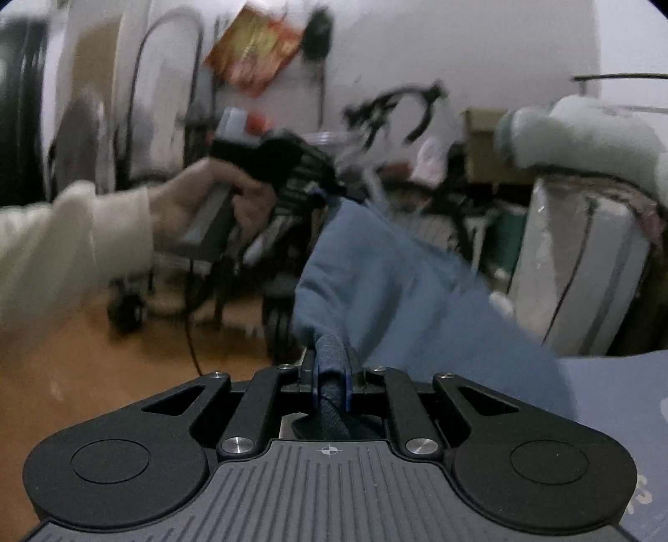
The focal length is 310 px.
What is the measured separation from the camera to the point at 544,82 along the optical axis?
42.26 inches

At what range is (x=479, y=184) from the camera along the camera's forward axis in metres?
1.124

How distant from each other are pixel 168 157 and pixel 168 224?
4.892 ft

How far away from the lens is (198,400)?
0.230ft

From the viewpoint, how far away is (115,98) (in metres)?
1.096

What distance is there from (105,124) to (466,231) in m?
1.638

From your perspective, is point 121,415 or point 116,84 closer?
point 121,415

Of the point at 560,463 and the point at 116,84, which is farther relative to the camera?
the point at 116,84

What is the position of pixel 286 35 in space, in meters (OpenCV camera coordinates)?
(-0.205, -1.181, 1.174)

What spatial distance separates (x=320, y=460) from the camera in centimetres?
5.3

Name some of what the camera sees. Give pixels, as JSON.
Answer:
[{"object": "blue dotted sheet", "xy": [618, 400]}, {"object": "blue garment", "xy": [401, 292]}]

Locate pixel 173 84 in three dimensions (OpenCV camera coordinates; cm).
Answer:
(-82.1, -103.6, 128.5)

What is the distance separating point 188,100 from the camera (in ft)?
4.526

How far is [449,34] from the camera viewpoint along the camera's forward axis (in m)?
1.089

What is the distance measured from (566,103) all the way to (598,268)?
499 millimetres

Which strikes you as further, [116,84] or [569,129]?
[116,84]

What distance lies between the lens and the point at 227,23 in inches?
46.84

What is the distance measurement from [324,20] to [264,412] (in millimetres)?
1666
